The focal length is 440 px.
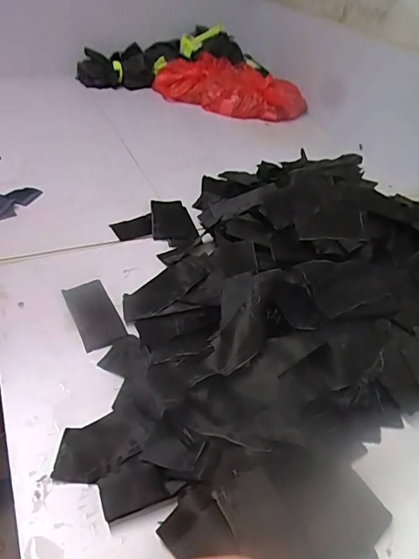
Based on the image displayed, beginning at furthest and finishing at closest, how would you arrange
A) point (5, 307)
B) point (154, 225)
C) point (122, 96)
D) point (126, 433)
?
1. point (122, 96)
2. point (154, 225)
3. point (5, 307)
4. point (126, 433)

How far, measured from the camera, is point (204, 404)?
0.435 metres

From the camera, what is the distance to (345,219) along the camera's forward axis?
2.276ft

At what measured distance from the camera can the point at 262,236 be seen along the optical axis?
0.687 m

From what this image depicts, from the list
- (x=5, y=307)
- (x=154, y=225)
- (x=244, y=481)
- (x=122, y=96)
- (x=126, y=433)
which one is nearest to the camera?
(x=244, y=481)

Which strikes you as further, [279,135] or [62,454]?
[279,135]

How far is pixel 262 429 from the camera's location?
42.5 cm

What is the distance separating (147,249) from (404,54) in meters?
0.789

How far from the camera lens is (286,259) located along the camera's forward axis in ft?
2.182

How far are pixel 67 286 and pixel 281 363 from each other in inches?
12.58

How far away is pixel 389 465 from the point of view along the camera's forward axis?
1.474 ft

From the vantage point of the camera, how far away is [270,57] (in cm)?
127.0

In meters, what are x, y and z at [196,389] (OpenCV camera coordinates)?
(-0.013, 0.111, 0.439)

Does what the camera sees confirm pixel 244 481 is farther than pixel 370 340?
No

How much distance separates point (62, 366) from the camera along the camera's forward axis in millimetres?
505

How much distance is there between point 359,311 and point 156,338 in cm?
24.9

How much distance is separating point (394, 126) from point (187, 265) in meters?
0.736

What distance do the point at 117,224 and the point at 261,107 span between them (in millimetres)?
638

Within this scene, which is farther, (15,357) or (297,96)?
(297,96)

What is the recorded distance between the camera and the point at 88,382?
0.488 metres

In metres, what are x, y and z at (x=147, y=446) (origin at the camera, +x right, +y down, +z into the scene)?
(-0.060, 0.162, 0.424)

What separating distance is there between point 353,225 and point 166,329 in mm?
356

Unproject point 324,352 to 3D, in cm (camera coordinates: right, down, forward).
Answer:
(12.7, 8.2, 48.6)
